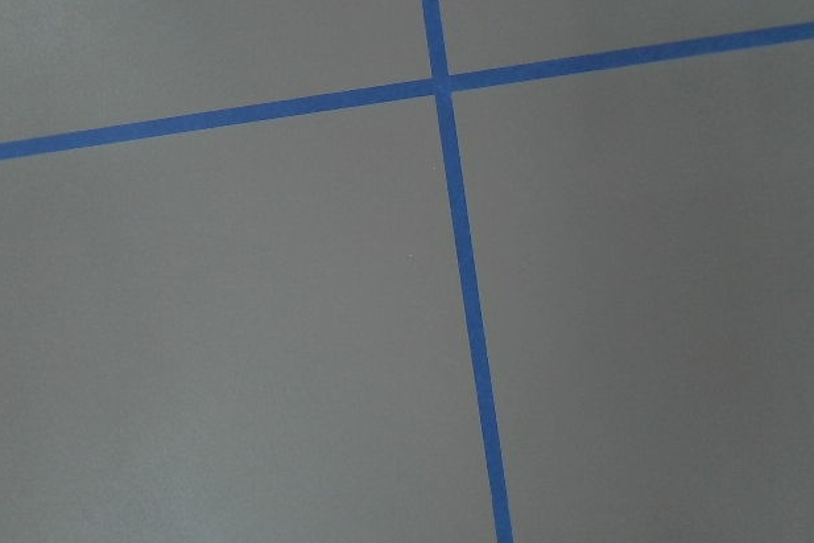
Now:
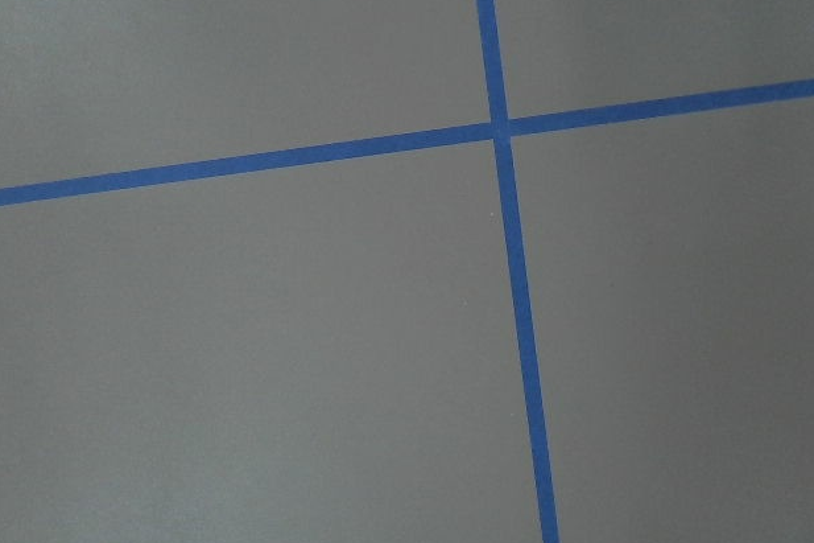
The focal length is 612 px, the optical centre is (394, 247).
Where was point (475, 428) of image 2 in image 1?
[422, 377]
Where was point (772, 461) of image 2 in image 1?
[709, 405]
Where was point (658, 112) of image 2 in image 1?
[594, 67]
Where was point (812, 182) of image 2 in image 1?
[743, 133]
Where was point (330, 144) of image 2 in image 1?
[276, 102]
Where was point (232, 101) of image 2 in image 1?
[180, 60]
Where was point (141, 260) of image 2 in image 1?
[95, 218]
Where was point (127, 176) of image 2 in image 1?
[79, 136]
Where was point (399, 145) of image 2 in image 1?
[343, 102]
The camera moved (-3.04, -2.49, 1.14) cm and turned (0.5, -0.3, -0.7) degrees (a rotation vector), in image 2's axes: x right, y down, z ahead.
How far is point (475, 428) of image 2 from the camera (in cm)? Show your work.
In image 1: (422, 377)
Lens distortion: small
Without the rotation = (422, 377) rotated by (-0.5, 0.3, 0.7) degrees = (424, 383)
Parallax in x = 424 − 475 = -51 px
Pixels from centre = 424 − 394 = 30 px
Depth = (focal length × move right − pixels from centre × move ahead) / parallax = (612 × (-3.04) − 30 × 1.14) / (-51) = (-1860.48 − 34.2) / (-51) = -1894.68 / (-51) = 37.2 cm
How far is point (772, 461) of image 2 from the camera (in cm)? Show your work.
In image 1: (709, 405)
Lens distortion: small
Without the rotation = (709, 405) rotated by (-0.5, 0.3, 0.7) degrees = (712, 415)
Parallax in x = 712 − 772 = -60 px
Pixels from centre = 712 − 394 = 318 px
Depth = (focal length × move right − pixels from centre × move ahead) / parallax = (612 × (-3.04) − 318 × 1.14) / (-60) = (-1860.48 − 362.52) / (-60) = -2223 / (-60) = 37.0 cm
